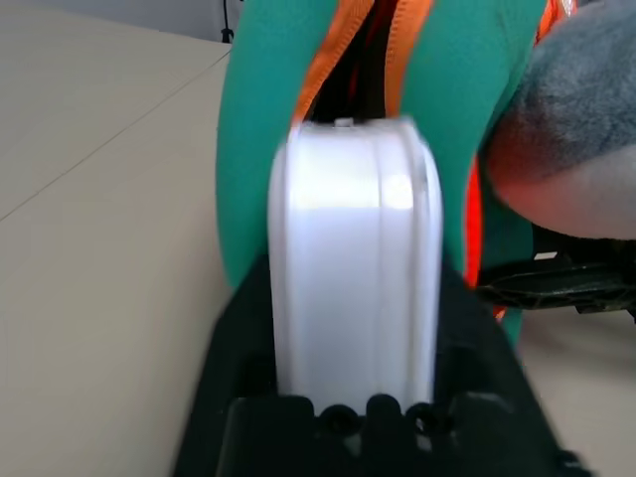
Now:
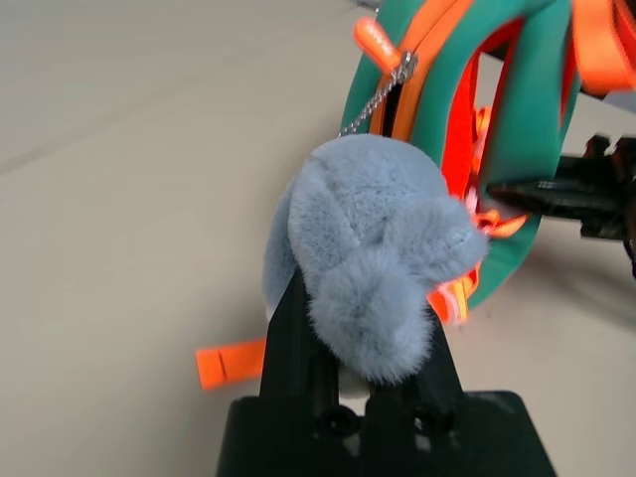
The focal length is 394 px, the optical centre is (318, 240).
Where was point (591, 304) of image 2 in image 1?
[572, 350]
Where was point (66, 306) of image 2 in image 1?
out of view
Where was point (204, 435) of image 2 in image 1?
out of view
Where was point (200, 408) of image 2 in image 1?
out of view
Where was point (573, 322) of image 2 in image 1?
[563, 384]
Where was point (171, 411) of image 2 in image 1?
out of view
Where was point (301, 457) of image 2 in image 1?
on the gripper
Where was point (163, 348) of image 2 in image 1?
out of view
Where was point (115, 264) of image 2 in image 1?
out of view
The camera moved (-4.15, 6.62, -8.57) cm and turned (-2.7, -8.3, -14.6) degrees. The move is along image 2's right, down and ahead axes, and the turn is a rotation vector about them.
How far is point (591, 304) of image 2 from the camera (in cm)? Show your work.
Same point in image 1: (572, 350)
Lens distortion: small
Without the rotation = (572, 350) rotated by (2.7, 8.3, 14.6) degrees = (617, 414)
Disparity in y = 414 − 304 = 110 px
Pixels from centre = 414 − 240 = 174 px
Depth = (focal length × move down − pixels from centre × move ahead) ÷ disparity = (394 × 6.62 − 174 × (-8.57)) ÷ 110 = (2608.28 − (-1491.18)) ÷ 110 = 4099.46 ÷ 110 = 37.3 cm
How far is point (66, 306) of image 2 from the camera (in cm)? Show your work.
Same point in image 1: out of view, so can't triangulate
Depth ≈ 27.7 cm
